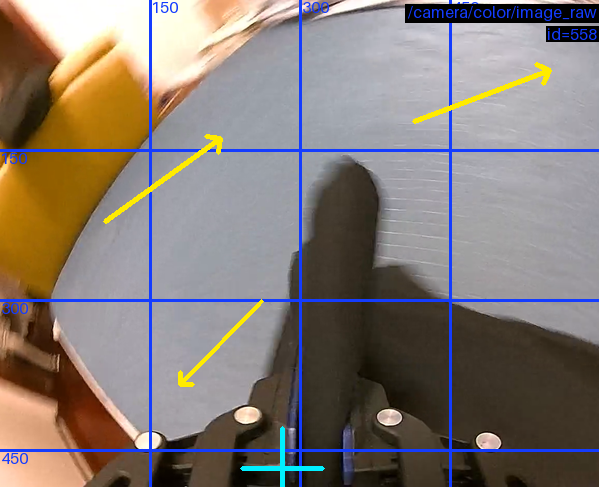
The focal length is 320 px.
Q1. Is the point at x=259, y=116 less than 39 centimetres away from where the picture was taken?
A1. no

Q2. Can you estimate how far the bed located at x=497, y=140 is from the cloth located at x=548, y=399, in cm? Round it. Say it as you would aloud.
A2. thirty-two centimetres

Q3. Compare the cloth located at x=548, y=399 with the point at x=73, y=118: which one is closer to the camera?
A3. the cloth located at x=548, y=399

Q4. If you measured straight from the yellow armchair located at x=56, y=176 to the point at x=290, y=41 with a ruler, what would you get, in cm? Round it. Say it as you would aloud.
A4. eighty-eight centimetres

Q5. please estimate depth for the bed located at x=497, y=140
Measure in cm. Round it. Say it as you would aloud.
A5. thirty-five centimetres

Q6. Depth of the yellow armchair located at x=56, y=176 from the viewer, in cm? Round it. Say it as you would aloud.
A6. seventy-five centimetres

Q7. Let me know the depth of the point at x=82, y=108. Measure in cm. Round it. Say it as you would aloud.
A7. seventy-seven centimetres

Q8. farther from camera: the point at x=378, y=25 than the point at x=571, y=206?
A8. yes

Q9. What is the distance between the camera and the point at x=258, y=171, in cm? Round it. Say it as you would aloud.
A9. fifty-two centimetres

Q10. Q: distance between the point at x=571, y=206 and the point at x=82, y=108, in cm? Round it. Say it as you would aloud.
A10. one hundred seventeen centimetres

